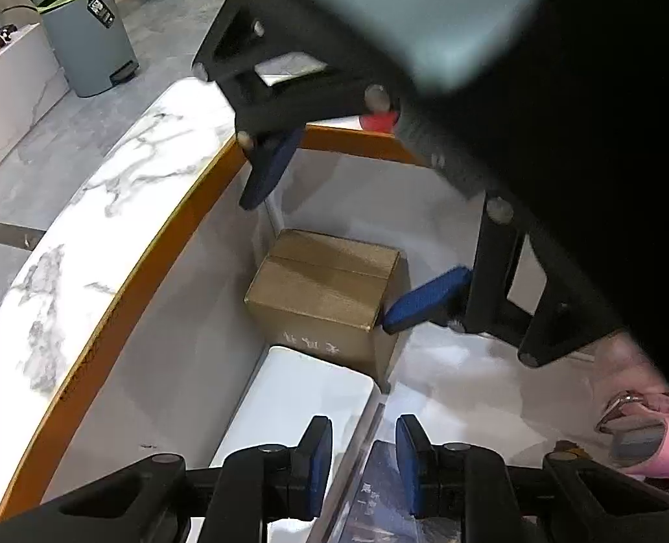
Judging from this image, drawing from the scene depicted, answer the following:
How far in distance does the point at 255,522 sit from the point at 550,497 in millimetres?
55

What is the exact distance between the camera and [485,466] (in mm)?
89

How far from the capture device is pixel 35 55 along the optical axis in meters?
1.246

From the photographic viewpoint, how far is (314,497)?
0.318 feet

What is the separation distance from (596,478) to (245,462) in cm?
7.2

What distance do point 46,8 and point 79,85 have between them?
31.0 centimetres

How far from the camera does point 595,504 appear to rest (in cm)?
6.6

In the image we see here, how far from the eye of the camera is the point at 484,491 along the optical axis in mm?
78

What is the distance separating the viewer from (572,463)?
8.6 cm

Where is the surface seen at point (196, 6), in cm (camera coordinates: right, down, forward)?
(-58.8, -111.7, 175.4)

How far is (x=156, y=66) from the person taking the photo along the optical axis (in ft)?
4.594

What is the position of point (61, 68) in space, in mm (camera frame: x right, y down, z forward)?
(-942, -712, 1368)

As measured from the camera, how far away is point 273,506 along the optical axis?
0.310 feet

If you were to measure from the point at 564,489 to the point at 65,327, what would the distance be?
26.0 centimetres

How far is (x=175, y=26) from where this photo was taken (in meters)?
1.629

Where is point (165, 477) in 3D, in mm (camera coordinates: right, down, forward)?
(-33, 39, 84)
